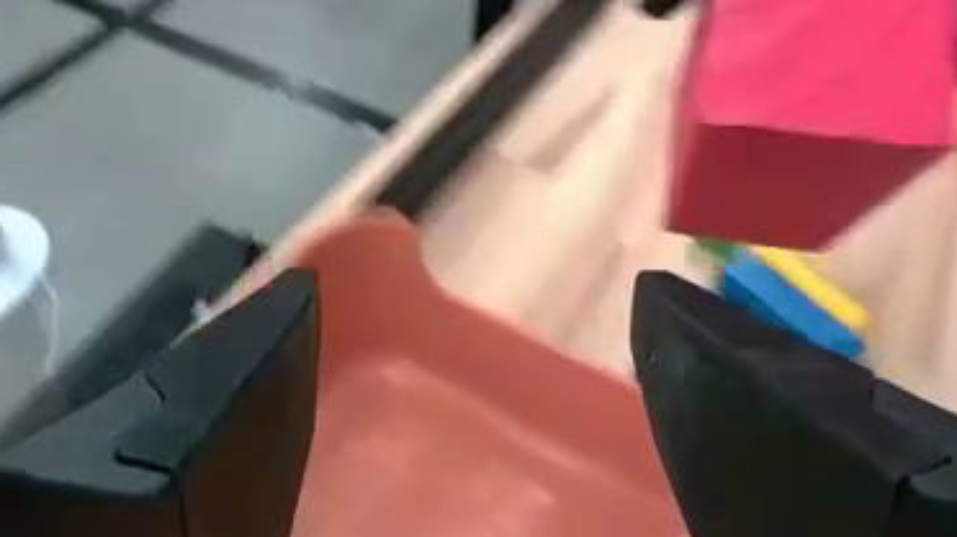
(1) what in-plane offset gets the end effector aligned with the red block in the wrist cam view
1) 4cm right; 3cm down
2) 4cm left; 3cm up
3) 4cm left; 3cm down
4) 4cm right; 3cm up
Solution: 4
